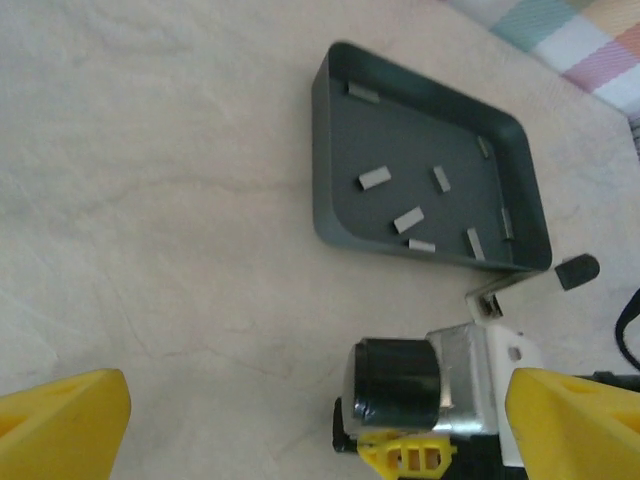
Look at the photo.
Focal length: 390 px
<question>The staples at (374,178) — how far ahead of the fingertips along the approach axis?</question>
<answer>about 27.5 cm</answer>
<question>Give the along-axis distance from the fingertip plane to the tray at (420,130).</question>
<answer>about 36.0 cm</answer>
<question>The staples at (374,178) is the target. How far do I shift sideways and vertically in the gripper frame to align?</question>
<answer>5.4 cm to the right, 3.2 cm down</answer>
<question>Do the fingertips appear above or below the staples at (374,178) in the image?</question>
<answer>below</answer>
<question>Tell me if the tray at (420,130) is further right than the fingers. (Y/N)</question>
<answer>Y</answer>
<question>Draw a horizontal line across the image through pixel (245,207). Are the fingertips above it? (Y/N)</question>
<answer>N</answer>
